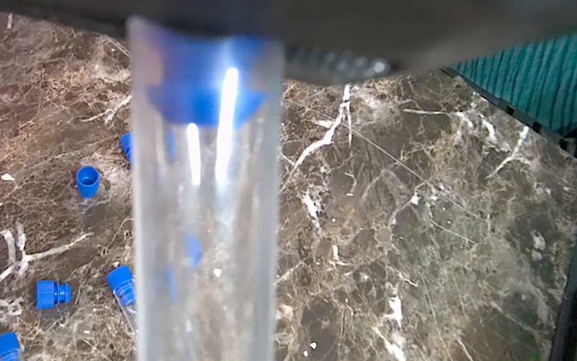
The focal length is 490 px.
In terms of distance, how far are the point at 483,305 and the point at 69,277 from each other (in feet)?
1.006

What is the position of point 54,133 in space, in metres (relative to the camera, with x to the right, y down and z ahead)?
(-0.177, -0.034, 0.341)

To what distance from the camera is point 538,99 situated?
595 mm

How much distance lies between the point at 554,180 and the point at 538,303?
0.432 feet

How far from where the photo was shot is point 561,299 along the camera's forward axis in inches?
17.30

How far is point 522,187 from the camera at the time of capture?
0.489m

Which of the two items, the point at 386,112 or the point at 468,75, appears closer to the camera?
the point at 386,112

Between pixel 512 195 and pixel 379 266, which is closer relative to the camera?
pixel 379 266

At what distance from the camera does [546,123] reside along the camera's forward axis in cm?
60.9

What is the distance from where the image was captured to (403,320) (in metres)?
0.376

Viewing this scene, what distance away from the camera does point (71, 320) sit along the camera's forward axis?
0.285 m

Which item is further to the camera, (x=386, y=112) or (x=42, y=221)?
(x=386, y=112)

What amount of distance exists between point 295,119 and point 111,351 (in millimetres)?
237

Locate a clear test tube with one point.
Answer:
(204, 319)

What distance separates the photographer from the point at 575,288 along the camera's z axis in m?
0.449

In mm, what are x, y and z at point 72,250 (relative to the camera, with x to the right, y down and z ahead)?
(-145, 44, 305)

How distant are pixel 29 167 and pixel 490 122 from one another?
427 millimetres

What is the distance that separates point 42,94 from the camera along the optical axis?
35.3 cm
